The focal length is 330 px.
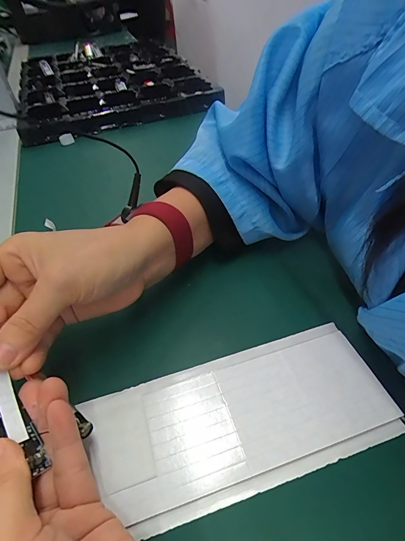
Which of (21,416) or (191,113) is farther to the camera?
(191,113)

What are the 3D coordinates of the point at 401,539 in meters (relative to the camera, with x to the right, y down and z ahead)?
(0.098, 0.133, 0.161)

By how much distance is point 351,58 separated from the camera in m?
0.206

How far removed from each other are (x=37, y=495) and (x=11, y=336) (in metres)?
0.077

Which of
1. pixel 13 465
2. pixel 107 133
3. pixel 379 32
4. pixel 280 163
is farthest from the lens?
pixel 107 133

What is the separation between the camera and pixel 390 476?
17.8 centimetres

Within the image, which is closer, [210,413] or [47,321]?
[47,321]

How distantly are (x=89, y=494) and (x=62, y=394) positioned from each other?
0.049 meters

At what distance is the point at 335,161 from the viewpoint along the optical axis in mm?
244

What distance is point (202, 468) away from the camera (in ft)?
0.597

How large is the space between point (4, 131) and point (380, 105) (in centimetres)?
57.6

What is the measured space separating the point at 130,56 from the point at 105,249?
69.9 cm

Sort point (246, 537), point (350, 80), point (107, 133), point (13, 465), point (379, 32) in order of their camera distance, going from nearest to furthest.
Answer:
point (13, 465) < point (246, 537) < point (379, 32) < point (350, 80) < point (107, 133)

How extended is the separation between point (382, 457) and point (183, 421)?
4.56 inches

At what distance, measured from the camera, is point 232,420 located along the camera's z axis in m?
0.199

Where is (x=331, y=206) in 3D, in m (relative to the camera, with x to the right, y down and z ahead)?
(0.107, -0.053, 0.269)

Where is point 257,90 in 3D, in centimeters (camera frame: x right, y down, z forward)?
(4.2, -13.9, 25.1)

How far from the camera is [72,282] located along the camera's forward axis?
184 mm

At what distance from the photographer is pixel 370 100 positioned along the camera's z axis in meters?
0.191

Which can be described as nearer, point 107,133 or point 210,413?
point 210,413

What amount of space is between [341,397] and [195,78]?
583 mm

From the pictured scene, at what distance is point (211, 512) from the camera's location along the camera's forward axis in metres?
0.170

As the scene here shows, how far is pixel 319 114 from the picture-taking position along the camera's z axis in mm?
236
